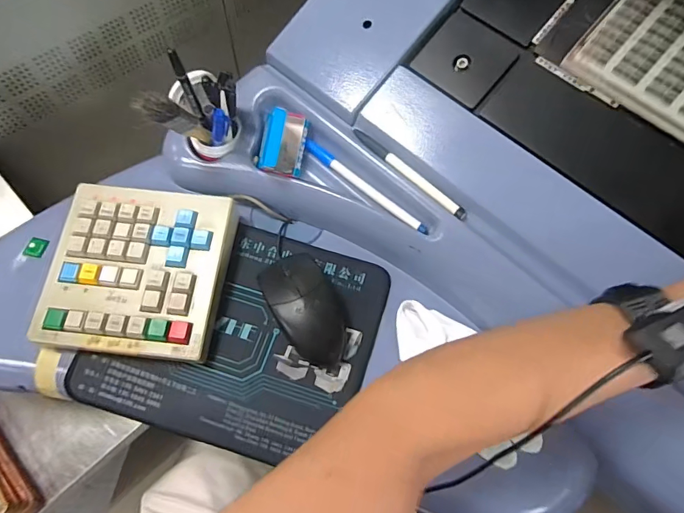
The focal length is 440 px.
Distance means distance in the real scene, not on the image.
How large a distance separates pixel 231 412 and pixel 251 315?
0.088 m

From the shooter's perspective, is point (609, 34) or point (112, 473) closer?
point (609, 34)

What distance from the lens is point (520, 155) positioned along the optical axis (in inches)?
15.48

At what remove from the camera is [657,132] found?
1.199 ft

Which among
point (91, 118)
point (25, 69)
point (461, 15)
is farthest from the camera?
point (91, 118)

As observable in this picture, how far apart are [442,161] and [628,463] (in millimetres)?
304

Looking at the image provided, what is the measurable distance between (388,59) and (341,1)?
0.082m

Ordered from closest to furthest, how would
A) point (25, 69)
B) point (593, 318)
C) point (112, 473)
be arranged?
point (593, 318) → point (112, 473) → point (25, 69)

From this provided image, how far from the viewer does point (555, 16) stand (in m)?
0.395

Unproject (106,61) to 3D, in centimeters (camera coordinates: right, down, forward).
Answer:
(-43.5, -35.9, 80.7)

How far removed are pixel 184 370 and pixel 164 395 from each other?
29 mm

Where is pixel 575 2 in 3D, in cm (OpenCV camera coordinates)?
(20.7, -22.6, 39.1)

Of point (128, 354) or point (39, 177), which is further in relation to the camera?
point (39, 177)

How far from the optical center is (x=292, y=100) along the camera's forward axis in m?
0.443

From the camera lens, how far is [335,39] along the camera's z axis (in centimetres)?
44.0

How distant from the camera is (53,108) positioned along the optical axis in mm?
800

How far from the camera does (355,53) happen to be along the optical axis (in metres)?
0.433

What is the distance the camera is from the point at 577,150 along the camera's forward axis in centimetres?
38.1

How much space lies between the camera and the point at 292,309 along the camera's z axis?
1.290ft

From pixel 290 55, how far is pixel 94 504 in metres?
0.648

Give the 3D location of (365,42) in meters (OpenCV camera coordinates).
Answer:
(0.023, -0.211, 0.432)

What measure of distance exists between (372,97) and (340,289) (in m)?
0.188

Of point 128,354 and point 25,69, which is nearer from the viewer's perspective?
point 128,354
